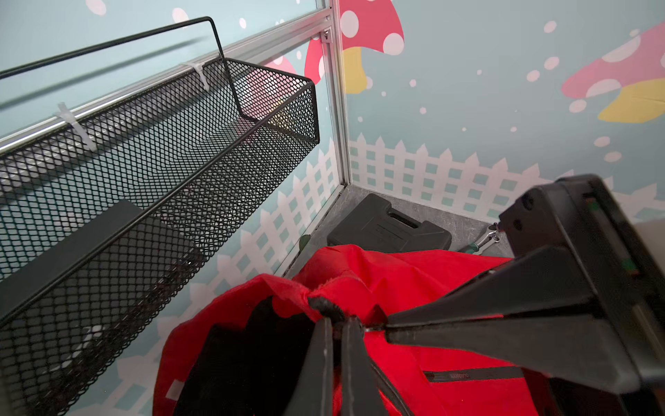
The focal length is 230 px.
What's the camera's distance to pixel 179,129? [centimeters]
Estimated at 30.0 centimeters.

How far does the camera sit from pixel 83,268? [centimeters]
Roughly 13.0 centimeters.

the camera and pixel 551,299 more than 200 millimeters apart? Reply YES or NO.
NO

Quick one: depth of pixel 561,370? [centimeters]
The depth is 8.1 centimeters.

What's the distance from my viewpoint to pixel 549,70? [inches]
It's roughly 16.1 inches from the lens.

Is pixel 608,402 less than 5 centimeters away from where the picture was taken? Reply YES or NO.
NO

